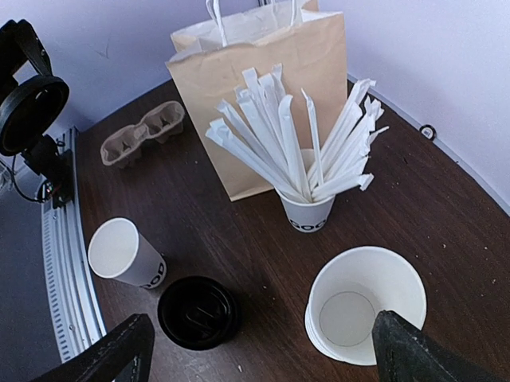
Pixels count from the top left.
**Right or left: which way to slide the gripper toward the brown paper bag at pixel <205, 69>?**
Left

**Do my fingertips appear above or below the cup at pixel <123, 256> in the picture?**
Below

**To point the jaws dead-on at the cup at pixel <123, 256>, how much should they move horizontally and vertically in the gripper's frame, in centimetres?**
Left by 18.7 centimetres and down by 12.8 centimetres

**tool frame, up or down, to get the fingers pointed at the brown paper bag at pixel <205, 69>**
Up

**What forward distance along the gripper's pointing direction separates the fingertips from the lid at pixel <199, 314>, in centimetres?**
About 14.2 centimetres

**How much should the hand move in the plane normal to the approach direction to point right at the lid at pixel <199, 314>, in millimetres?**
Left by 72 millimetres and down by 163 millimetres

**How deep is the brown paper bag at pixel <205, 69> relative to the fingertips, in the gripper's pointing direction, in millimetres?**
About 234 millimetres

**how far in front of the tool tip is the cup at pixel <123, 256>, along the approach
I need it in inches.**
About 7.9 inches

